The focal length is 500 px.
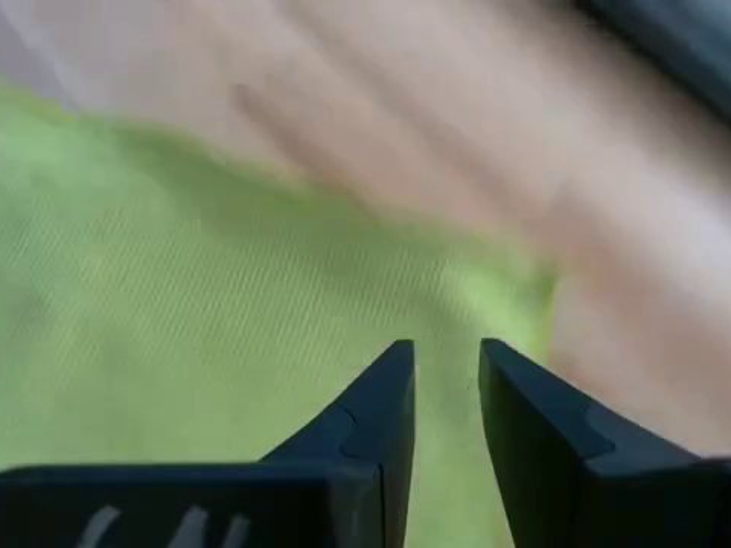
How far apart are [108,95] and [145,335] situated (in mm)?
101

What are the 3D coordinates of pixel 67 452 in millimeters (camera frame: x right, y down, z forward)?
(-89, 54, 154)

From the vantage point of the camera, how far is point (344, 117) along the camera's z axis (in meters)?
0.199

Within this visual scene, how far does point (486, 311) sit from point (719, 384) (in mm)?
85

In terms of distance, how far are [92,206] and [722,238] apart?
0.236m

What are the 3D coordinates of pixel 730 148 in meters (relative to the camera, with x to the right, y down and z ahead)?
(0.154, -0.053, 0.196)

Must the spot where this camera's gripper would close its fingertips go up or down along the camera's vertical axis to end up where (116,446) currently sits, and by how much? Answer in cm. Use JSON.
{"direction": "down", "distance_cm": 3.3}

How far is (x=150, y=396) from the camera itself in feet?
0.523

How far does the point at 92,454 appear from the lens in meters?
0.153

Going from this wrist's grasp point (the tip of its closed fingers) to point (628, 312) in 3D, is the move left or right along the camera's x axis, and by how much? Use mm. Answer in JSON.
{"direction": "right", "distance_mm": 75}

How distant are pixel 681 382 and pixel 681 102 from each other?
124mm

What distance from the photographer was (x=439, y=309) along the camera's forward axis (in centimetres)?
17.0

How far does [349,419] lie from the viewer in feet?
0.225

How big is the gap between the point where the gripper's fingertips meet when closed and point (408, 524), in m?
0.068

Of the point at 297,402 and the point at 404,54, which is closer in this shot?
the point at 297,402

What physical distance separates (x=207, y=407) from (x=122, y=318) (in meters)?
0.042

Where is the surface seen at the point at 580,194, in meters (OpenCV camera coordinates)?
(0.084, -0.031, 0.187)

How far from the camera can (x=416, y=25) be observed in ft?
0.713

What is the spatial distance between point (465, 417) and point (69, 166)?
0.550ft

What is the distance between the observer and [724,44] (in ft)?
0.690

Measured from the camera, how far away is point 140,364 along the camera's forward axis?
0.163 meters

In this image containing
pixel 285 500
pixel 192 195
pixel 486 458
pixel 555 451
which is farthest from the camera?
pixel 192 195

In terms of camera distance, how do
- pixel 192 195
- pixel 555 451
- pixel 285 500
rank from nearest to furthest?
pixel 285 500 → pixel 555 451 → pixel 192 195

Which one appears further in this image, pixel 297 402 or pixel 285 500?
pixel 297 402

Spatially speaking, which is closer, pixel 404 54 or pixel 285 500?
pixel 285 500

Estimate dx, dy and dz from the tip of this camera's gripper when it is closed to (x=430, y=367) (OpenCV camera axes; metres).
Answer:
(0.003, 0.012, 0.055)

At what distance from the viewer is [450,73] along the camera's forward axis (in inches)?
8.18
